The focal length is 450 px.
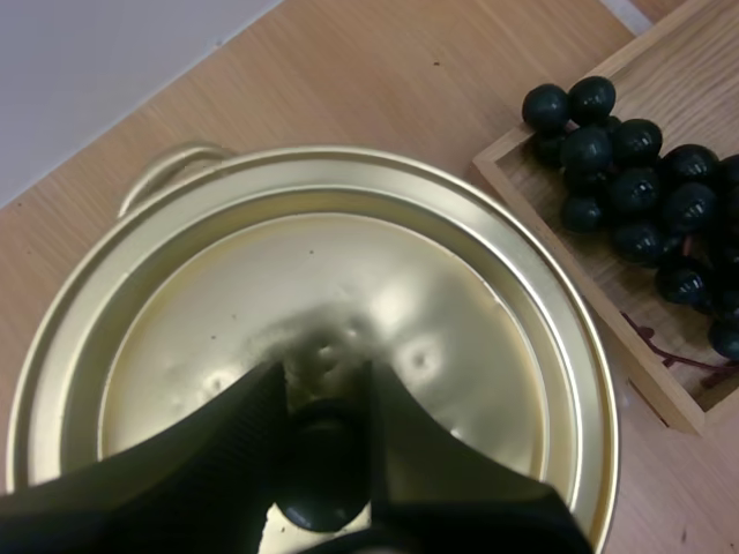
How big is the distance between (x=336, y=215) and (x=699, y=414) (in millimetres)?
180

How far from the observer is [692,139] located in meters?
0.226

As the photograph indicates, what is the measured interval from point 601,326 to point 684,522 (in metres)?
0.102

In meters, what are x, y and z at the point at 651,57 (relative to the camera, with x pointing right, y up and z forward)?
(0.143, 0.114, 0.232)

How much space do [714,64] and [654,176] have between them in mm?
101

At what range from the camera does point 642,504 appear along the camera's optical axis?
0.213 meters

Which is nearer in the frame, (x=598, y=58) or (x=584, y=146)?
(x=584, y=146)

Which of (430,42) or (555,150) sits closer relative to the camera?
(555,150)

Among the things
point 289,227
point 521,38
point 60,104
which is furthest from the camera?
point 521,38

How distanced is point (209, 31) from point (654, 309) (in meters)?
0.276

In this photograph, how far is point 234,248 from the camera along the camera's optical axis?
14.0cm

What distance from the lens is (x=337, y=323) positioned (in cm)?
13.9

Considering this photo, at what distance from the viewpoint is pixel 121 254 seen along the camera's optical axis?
0.134 metres

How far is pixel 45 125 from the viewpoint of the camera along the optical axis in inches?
8.97

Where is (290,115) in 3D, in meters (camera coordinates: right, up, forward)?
(-0.048, 0.089, 0.249)

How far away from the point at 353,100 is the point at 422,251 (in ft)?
0.460

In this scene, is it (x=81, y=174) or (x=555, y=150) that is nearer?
(x=555, y=150)

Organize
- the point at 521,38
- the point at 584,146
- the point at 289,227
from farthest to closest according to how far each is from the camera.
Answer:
the point at 521,38
the point at 584,146
the point at 289,227

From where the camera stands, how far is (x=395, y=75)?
248 mm

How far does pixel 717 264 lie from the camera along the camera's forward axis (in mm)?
184

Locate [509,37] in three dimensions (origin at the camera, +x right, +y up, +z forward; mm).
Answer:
(73, 133, 248)

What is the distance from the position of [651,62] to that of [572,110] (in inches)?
2.87

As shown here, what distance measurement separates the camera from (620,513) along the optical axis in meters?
0.213
